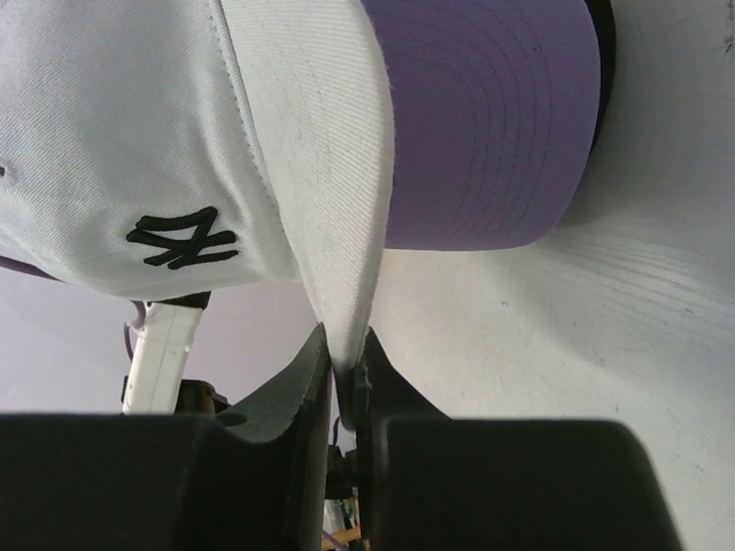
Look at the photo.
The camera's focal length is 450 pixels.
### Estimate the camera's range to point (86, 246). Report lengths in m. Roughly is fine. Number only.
0.18

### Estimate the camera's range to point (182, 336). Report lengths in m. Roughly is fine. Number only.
0.49

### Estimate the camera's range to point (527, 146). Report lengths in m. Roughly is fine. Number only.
0.15

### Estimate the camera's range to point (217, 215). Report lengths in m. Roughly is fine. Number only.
0.17

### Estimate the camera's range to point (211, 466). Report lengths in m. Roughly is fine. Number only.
0.04

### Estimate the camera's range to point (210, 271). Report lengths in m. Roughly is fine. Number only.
0.19

